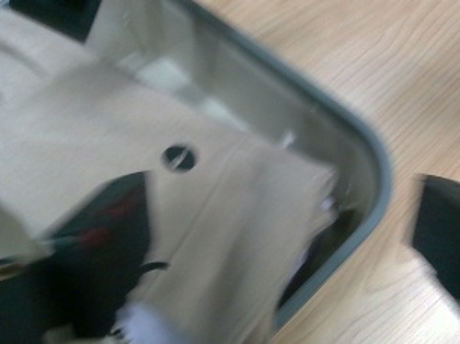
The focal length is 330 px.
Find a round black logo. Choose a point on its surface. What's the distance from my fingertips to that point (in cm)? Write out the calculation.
Where the fingertips would meet: at (281, 200), depth: about 11.2 cm
Round black logo: at (180, 156), depth: about 14.1 cm
Ahead = object depth - fingertip depth = 14.1 - 11.2 = 2.9 cm
Right of the fingertips: about -4.1 cm
Down from the fingertips: about -1.7 cm
Distance = sqrt(ahead^2 + right^2 + down^2) = sqrt(2.9^2 + (-4.1)^2 + (-1.7)^2) = 5.3 cm
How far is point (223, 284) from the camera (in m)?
0.128
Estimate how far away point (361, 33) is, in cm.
27.6
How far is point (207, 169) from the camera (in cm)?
14.1
